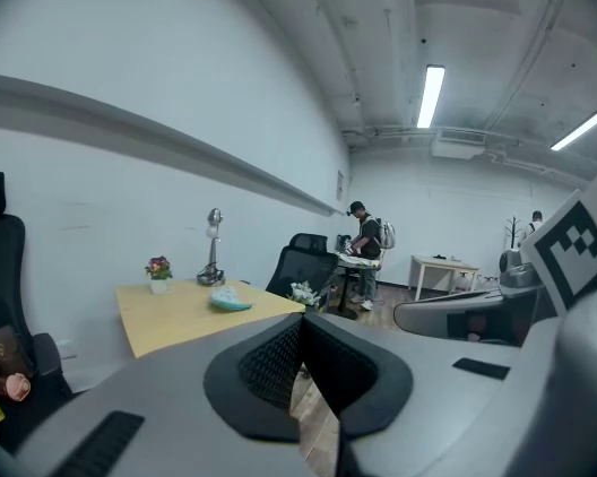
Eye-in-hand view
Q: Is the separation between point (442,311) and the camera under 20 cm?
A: yes
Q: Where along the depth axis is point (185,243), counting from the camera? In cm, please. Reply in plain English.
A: From where the picture was taken, point (185,243) is about 95.8 cm away.
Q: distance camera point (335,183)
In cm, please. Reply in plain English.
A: Point (335,183) lies at roughly 294.2 cm from the camera.
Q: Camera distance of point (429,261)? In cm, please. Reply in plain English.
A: The distance between the lens and point (429,261) is 243.5 cm.
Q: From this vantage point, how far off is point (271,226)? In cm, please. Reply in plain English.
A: The distance from the camera to point (271,226) is 174.3 cm.
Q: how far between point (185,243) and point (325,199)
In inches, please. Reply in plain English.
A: Going straight from point (185,243) to point (325,199) covers 81.0 in.
